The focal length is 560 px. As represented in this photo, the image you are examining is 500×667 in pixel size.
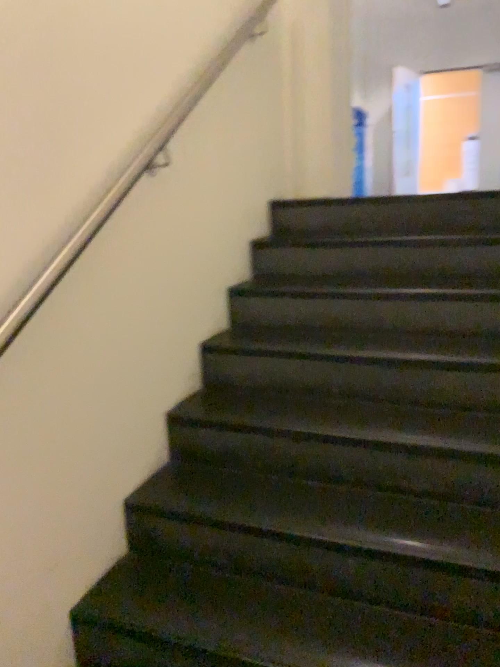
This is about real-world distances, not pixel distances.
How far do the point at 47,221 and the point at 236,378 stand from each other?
924mm

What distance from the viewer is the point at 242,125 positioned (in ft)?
8.32

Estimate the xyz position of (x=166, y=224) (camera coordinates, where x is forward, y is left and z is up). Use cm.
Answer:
(190, 28, 34)

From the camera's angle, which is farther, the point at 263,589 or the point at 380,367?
the point at 380,367

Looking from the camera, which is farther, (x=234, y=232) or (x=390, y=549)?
(x=234, y=232)

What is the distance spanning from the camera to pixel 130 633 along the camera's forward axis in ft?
4.56

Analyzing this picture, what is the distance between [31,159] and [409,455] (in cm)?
124

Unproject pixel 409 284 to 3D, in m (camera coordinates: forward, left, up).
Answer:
(2.22, -0.63, 0.17)

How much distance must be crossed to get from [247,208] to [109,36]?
1.17 meters

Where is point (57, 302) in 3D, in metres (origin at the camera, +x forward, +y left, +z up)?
(1.36, 0.46, 0.06)

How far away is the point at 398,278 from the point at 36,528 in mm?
1589

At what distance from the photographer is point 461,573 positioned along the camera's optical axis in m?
1.33

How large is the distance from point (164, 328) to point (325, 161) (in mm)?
1438

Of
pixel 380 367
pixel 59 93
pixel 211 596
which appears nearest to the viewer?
pixel 59 93

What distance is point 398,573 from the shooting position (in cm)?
138

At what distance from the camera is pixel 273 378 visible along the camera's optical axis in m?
1.98

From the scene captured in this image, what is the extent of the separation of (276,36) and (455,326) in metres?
1.75

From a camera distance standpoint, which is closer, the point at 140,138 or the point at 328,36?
the point at 140,138

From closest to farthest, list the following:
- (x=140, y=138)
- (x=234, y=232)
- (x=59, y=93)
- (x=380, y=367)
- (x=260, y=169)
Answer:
(x=59, y=93) < (x=140, y=138) < (x=380, y=367) < (x=234, y=232) < (x=260, y=169)

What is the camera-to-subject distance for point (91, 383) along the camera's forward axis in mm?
1512

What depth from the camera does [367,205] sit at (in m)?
2.56

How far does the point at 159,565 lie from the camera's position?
1.61 m

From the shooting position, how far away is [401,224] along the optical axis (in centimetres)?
247
